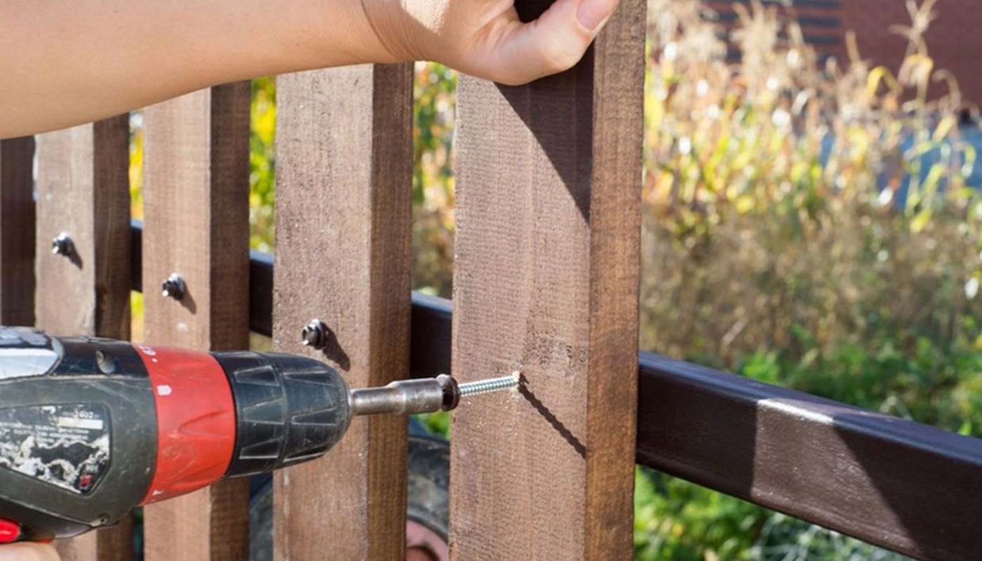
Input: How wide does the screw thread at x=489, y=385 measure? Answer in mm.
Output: 6 millimetres
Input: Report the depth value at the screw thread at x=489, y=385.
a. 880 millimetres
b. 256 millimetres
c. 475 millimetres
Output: a.
